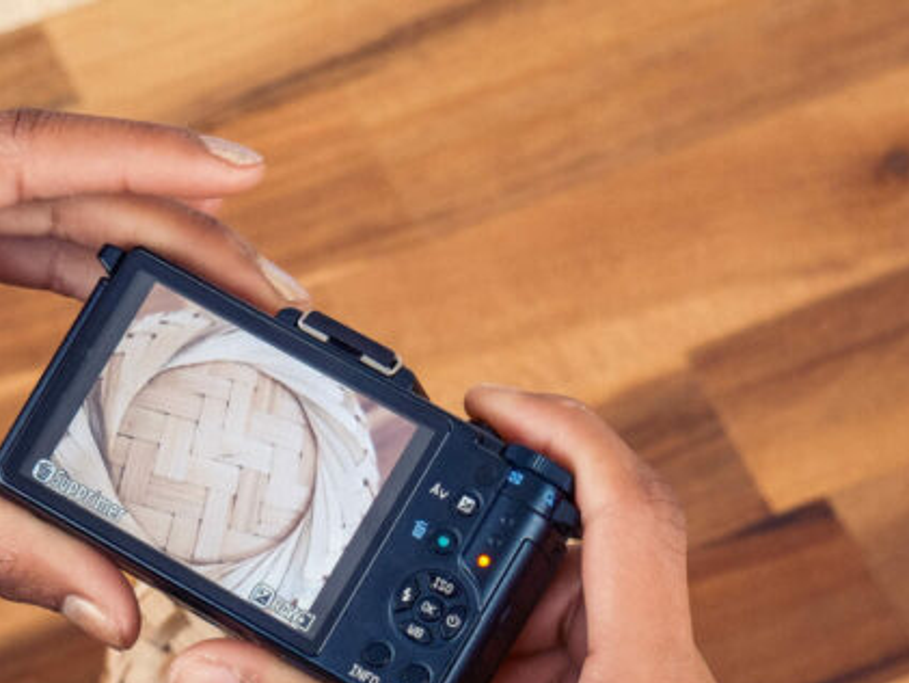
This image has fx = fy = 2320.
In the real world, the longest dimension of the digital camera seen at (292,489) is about 110 millimeters.
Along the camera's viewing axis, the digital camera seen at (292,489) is 474 millimeters out.
